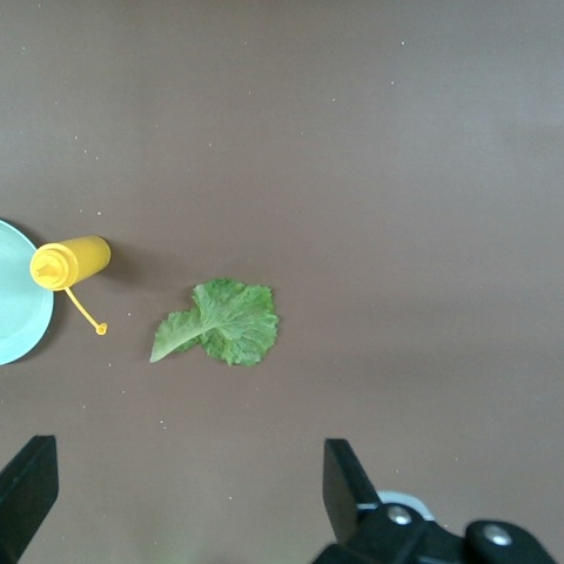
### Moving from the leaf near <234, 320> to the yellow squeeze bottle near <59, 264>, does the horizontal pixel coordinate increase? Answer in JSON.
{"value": "no"}

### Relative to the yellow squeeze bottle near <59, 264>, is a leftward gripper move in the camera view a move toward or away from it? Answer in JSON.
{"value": "toward"}

